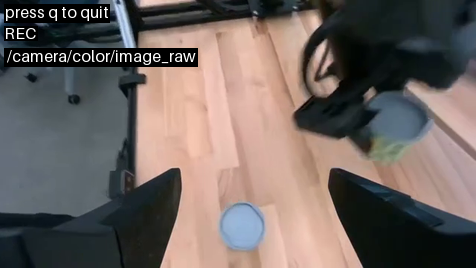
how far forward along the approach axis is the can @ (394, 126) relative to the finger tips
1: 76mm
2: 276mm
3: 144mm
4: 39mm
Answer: 3
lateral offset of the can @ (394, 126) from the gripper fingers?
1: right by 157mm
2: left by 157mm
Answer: 1
